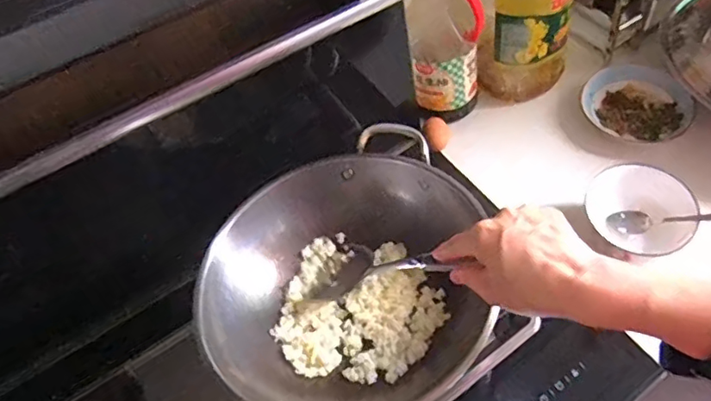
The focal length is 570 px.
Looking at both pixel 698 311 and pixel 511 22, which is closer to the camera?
pixel 698 311

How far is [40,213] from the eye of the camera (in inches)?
36.90

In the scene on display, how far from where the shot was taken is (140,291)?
95.7cm

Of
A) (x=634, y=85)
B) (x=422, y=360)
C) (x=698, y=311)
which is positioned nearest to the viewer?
(x=698, y=311)

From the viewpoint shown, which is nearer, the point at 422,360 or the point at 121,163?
the point at 422,360

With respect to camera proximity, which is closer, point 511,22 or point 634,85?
point 511,22

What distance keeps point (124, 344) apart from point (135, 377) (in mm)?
215

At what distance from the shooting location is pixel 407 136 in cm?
72.2

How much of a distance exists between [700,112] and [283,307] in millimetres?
622

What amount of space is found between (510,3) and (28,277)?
81.2cm

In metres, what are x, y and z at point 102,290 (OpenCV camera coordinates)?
(-0.379, 0.136, 0.951)

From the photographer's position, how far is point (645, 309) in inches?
14.28

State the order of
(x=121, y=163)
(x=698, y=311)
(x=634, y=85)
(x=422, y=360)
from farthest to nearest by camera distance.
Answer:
(x=121, y=163) → (x=634, y=85) → (x=422, y=360) → (x=698, y=311)

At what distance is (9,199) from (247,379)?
0.541 metres

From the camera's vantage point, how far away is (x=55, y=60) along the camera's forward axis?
0.873 metres

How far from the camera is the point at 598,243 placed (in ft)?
2.191

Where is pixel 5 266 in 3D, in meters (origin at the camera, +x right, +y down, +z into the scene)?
(-0.500, 0.093, 0.923)

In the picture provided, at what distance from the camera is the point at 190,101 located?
36.64 inches

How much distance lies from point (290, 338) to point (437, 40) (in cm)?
44.5

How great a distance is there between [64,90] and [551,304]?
2.552ft

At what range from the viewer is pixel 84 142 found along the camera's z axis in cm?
92.9

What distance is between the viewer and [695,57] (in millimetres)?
780

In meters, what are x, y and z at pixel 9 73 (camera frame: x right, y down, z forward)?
(-0.467, -0.177, 0.859)
